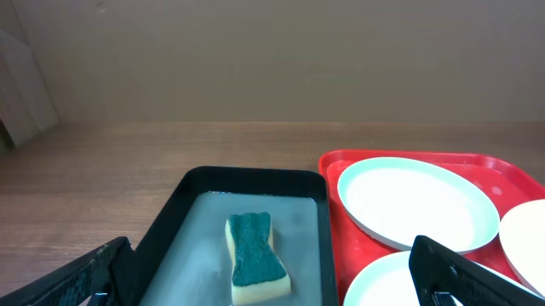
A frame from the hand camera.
lateral offset of the sponge from the gripper fingers?
11 millimeters to the left.
Gripper needs to go left or right to reach the white plate at pixel (407, 200)?
Right.
how far do the fingers have to go forward to get to the white plate at pixel (407, 200)
Approx. 238 millimeters.
